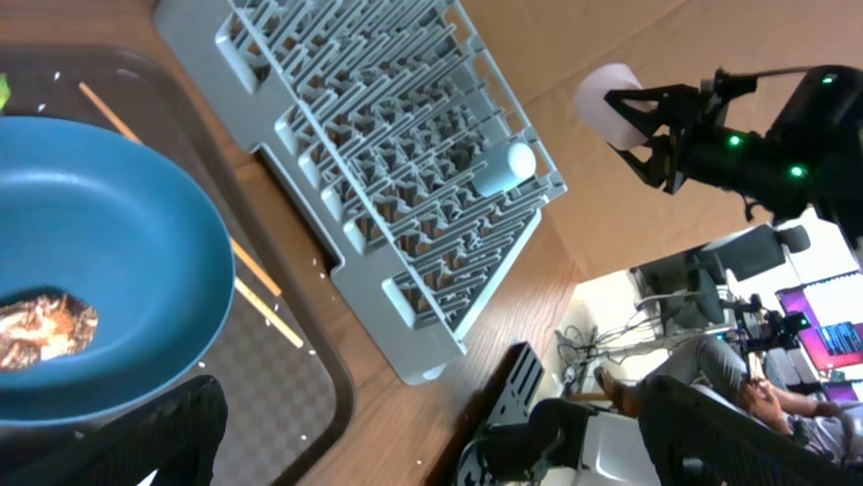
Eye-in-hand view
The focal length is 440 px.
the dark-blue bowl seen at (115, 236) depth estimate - 339 mm
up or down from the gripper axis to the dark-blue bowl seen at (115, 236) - down
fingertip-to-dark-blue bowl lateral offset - 249 mm left
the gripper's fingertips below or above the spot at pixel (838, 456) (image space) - above
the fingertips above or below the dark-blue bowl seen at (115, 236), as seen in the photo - below
